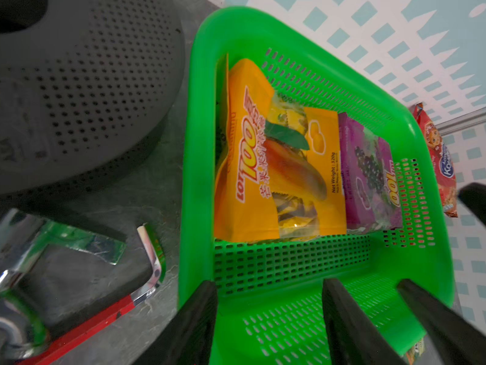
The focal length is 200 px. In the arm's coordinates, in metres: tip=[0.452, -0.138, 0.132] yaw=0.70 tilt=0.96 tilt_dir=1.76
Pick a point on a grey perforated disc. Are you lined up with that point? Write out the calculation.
Grey perforated disc: at (76, 81)
Where the gripper would land if lowered vertically: (220, 280)
Error right in the picture ≈ -0.095 m
Error up in the picture ≈ 0.103 m
Picture right, in the arm's axes = (cos(yaw), sin(yaw)) = (cos(0.70), sin(0.70)) = (0.765, 0.644)
Picture up, in the arm's axes = (-sin(yaw), cos(yaw)) = (-0.644, 0.765)
Move = error right · picture right + error up · picture up = -0.095 · (0.765, 0.644) + 0.103 · (-0.644, 0.765) = (-0.139, 0.018) m
Target = tip + move = (0.452, -0.138) + (-0.139, 0.018) = (0.313, -0.120) m
Length of the move = √((-0.139)² + 0.018²) = 0.140 m
Lined up (within 0.02 m)? 0.140 ≥ 0.02, so no
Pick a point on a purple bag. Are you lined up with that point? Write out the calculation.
Purple bag: at (370, 181)
Where the gripper would land if lowered vertically: (220, 280)
Error right in the picture ≈ 0.206 m
Error up in the picture ≈ 0.101 m
Picture right, in the arm's axes = (cos(yaw), sin(yaw)) = (cos(0.70), sin(0.70)) = (0.765, 0.644)
Picture up, in the arm's axes = (-sin(yaw), cos(yaw)) = (-0.644, 0.765)
Move = error right · picture right + error up · picture up = 0.206 · (0.765, 0.644) + 0.101 · (-0.644, 0.765) = (0.093, 0.210) m
Target = tip + move = (0.452, -0.138) + (0.093, 0.210) = (0.545, 0.072) m
Length of the move = √(0.093² + 0.210²) = 0.230 m
Lined up (within 0.02 m)? 0.230 ≥ 0.02, so no
